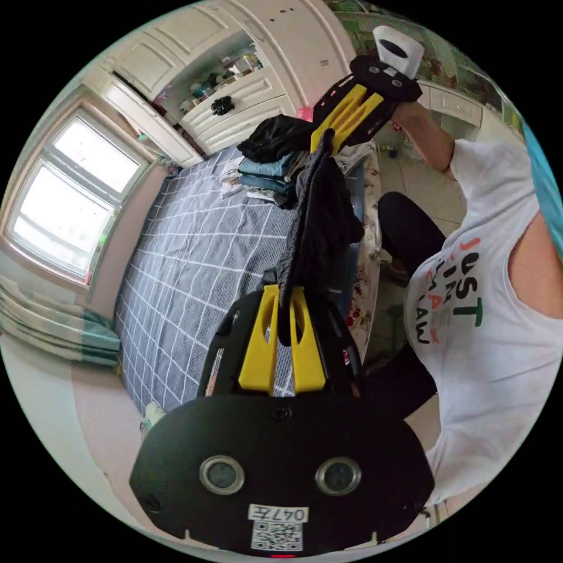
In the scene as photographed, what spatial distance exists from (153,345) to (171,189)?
5.371 ft

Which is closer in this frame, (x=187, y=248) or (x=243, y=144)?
(x=243, y=144)

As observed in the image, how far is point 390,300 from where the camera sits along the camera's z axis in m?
0.839

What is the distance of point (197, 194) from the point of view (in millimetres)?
1095

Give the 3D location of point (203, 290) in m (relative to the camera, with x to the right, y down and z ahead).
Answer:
(-0.392, 0.021, 0.743)

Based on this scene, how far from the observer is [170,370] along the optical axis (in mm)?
677

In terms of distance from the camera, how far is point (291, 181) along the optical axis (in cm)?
55.0

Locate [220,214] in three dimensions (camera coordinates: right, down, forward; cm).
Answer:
(-37.7, -42.1, 87.8)

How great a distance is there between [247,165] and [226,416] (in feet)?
2.618

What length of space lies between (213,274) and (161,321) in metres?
0.474

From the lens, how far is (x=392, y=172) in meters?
1.046

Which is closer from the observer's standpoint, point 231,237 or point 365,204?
point 365,204

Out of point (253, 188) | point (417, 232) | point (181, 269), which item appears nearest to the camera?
point (417, 232)

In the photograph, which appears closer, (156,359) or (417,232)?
(417,232)

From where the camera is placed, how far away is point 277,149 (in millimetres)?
477

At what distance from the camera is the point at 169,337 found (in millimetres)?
740

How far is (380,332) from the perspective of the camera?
0.822 metres

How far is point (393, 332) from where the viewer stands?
2.580ft

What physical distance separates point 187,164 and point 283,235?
5.284 ft

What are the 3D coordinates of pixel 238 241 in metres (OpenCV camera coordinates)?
(-0.219, -0.210, 0.756)

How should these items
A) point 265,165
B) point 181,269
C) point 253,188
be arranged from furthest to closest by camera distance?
point 181,269 → point 253,188 → point 265,165

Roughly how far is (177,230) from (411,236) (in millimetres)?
1382

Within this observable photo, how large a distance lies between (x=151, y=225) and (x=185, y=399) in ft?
5.451
